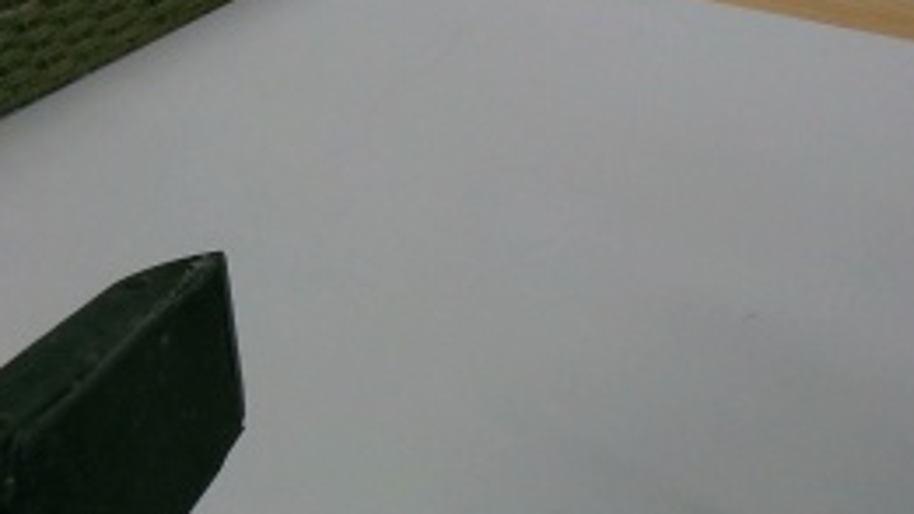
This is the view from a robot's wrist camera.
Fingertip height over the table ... 0.130 meters
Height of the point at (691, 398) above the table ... 0.000 meters
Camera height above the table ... 0.210 meters
